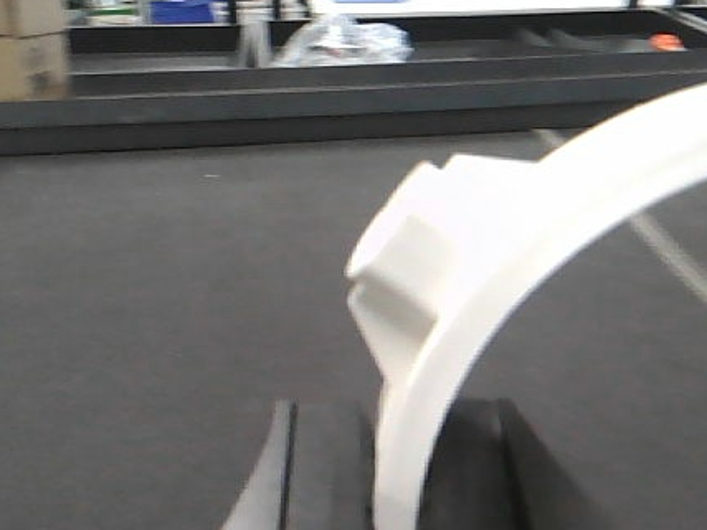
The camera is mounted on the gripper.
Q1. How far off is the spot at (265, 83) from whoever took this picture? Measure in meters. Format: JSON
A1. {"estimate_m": 1.342}

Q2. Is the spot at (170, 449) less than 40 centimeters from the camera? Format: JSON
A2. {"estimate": false}

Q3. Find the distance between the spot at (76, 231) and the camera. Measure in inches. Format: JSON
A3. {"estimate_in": 37.2}

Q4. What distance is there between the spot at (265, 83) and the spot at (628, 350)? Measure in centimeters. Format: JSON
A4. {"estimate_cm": 83.3}

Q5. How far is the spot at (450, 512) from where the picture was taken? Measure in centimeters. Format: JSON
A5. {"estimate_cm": 8.9}

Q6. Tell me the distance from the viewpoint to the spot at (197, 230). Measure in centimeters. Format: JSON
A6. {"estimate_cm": 94.0}

